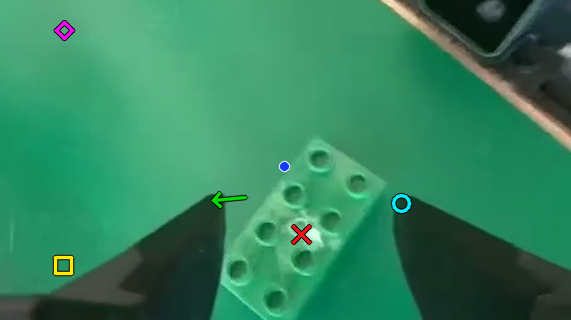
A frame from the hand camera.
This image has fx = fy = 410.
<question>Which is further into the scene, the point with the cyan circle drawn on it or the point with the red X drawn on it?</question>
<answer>the point with the red X drawn on it</answer>
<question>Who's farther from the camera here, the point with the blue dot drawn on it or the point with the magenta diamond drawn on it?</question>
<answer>the point with the magenta diamond drawn on it</answer>
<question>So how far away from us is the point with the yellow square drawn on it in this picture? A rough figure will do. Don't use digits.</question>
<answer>sixteen centimetres</answer>
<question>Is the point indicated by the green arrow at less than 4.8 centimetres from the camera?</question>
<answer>no</answer>
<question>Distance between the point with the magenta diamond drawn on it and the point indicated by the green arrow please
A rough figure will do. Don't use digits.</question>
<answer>fifteen centimetres</answer>
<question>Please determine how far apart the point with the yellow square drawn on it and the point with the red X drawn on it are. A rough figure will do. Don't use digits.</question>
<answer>ten centimetres</answer>
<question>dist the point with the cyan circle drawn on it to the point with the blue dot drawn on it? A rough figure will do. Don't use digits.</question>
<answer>seven centimetres</answer>
